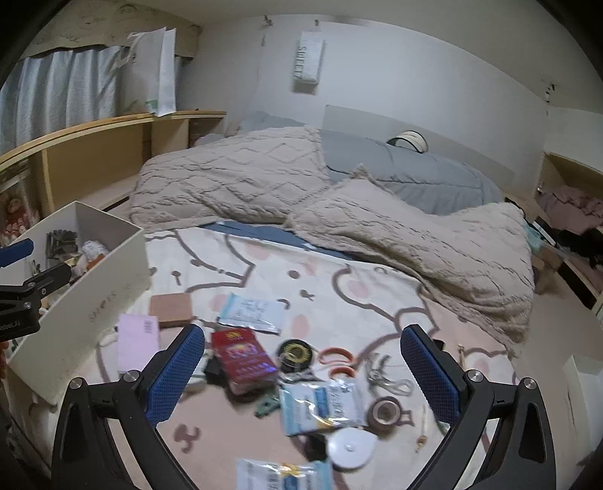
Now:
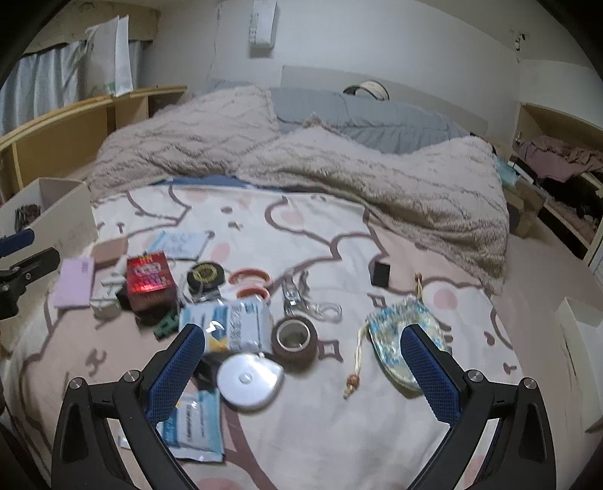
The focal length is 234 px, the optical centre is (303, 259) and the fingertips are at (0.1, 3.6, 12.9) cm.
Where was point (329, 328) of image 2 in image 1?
[404, 401]
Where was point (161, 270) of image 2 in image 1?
[258, 354]
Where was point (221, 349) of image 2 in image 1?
[327, 427]
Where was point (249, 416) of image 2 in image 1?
[351, 474]
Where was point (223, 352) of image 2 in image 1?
[328, 428]
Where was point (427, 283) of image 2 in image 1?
[468, 354]
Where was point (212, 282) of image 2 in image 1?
[305, 362]
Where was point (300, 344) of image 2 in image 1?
[391, 419]
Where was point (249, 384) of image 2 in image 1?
[353, 451]
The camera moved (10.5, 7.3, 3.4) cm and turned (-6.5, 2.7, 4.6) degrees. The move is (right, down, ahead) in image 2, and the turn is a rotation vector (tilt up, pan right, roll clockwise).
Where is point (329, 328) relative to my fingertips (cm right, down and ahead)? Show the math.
In image 1: (404, 401)
Lens distortion: too large to triangulate
Depth ≈ 23.4 cm
Right of the camera ≈ 2.8 cm
Down from the camera ≈ 7.2 cm
From the fingertips = (right, down, depth) - fingertips = (2.8, 7.2, 23.4) - (0.1, 3.6, 12.9) = (2.7, 3.6, 10.5) cm
Would closing now pinch that exact spot? no
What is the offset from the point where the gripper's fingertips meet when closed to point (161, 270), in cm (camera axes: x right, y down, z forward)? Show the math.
In image 1: (258, 354)
Lens distortion: too large to triangulate
Depth ≈ 23.4 cm
Right of the camera ≈ -16.3 cm
Down from the camera ≈ 1.3 cm
From the fingertips = (right, down, depth) - fingertips = (-16.3, 1.3, 23.4) - (0.1, 3.6, 12.9) = (-16.4, -2.3, 10.5) cm
Would closing now pinch that exact spot? no
